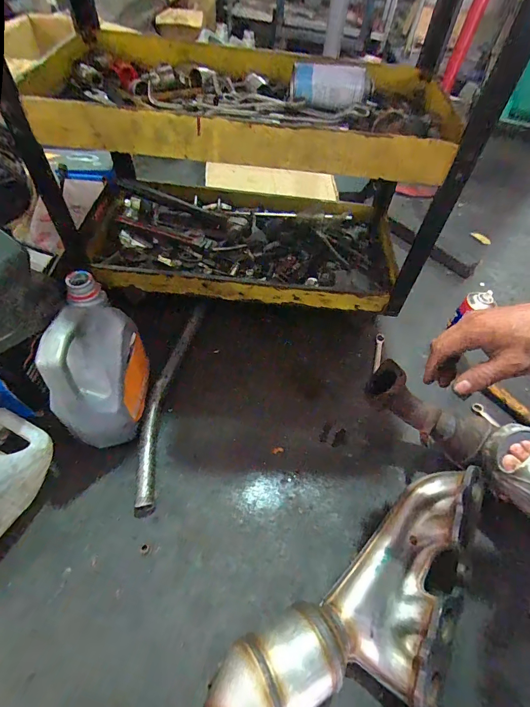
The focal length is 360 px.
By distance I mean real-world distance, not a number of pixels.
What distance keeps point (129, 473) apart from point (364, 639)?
0.437m

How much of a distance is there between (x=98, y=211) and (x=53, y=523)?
2.180 ft

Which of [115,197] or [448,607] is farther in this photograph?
[115,197]

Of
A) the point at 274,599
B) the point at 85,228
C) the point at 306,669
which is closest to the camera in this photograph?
the point at 306,669

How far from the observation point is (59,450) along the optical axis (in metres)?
0.640

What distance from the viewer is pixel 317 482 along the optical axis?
26.34 inches

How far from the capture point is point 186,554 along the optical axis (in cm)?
57.2

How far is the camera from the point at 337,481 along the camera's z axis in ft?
2.218

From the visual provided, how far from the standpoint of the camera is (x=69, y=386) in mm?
500

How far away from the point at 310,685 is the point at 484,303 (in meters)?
0.719

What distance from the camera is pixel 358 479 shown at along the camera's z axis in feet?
2.250

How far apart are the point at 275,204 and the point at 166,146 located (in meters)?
0.520

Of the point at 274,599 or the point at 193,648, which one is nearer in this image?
the point at 193,648

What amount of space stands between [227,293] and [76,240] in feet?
1.030

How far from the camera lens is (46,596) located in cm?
52.7

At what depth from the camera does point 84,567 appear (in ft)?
1.801

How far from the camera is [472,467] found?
23.08 inches

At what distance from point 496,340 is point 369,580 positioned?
1.235 ft

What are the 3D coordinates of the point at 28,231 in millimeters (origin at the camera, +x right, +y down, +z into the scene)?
(-486, -251, 737)

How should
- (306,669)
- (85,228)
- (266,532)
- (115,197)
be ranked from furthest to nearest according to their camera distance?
(115,197), (85,228), (266,532), (306,669)

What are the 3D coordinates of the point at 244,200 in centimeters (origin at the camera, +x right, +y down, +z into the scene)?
(-5.8, -43.1, 101.5)

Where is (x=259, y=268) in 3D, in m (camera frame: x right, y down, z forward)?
(-0.014, -0.199, 0.842)

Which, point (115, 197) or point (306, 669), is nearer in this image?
point (306, 669)
